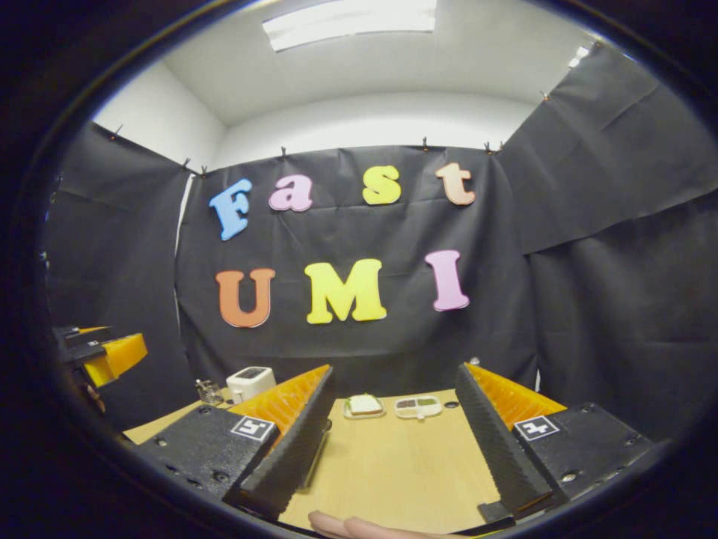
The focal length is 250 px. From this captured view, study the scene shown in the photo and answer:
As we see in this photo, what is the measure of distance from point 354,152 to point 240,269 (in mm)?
966

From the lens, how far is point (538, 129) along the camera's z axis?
2.231ft

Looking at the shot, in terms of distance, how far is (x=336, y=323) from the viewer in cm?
106.8

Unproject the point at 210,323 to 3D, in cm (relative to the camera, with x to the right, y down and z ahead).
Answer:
(-75.4, 29.4, 101.2)

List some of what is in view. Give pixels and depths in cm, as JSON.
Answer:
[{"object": "white appliance", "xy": [250, 381], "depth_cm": 69.5}]

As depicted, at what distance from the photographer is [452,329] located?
1001mm

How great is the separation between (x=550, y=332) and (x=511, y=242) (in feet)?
1.743

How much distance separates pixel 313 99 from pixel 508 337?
267.4 centimetres

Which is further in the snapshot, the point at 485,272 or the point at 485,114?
the point at 485,114

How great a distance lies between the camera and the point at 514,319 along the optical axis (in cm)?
93.2

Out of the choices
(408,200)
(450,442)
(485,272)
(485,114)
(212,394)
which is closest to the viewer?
(450,442)

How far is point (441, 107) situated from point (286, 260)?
190.4 centimetres

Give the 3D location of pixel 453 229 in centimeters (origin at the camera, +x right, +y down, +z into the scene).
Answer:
(45.6, -22.5, 109.5)

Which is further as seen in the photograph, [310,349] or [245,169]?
[245,169]

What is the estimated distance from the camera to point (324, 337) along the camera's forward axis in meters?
1.054

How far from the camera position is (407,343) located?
100.0 cm

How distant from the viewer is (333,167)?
1263 mm

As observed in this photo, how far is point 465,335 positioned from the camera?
0.989m
